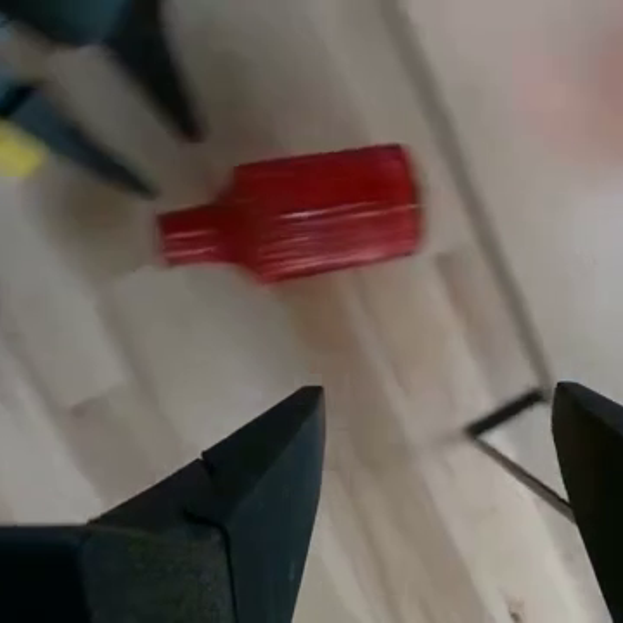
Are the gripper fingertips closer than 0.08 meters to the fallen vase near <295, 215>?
No
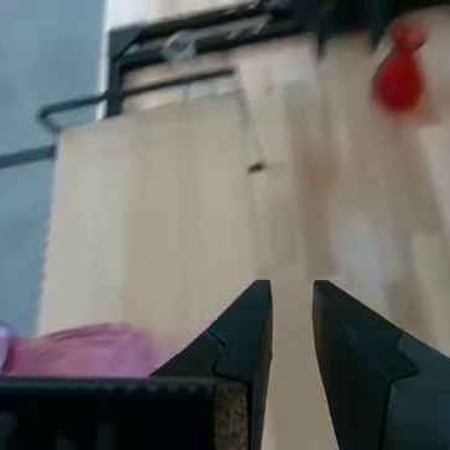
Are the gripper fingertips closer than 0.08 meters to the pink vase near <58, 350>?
No
